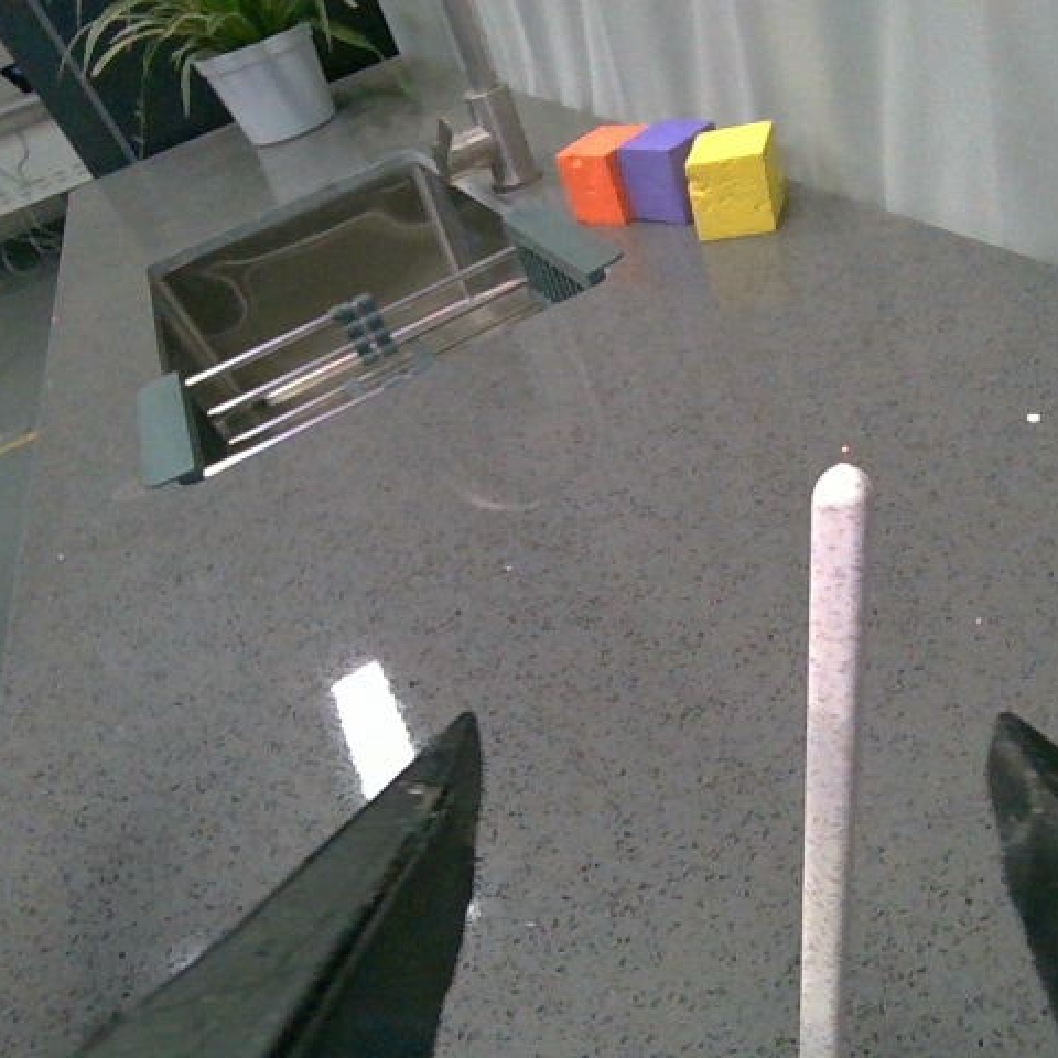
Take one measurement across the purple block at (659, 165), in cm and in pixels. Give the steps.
Real size ≈ 7.9 cm
Endpoints: (647, 219), (670, 120)
Size in pixels = √((670 - 647)² + (219 - 120)²) = 102 px
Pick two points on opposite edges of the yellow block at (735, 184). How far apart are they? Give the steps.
Real size ≈ 8.2 cm
Endpoints: (725, 128), (745, 234)
Size in pixels = √((745 - 725)² + (234 - 128)²) = 108 px
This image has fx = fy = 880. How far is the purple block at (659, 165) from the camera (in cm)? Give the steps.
Depth = focal length × real size / size in pixels = 880 × 7.9 / 102 = 68.2 cm
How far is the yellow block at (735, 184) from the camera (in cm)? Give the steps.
Depth = focal length × real size / size in pixels = 880 × 8.2 / 108 = 66.8 cm
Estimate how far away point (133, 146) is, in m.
1.419
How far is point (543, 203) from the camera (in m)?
0.843
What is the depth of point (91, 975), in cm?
33.5
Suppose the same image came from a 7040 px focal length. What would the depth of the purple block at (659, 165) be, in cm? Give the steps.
Depth = focal length × real size / size in pixels = 7040 × 7.9 / 102 = 545.3 cm
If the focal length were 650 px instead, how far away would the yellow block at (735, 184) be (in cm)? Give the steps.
Depth = focal length × real size / size in pixels = 650 × 8.2 / 108 = 49.4 cm
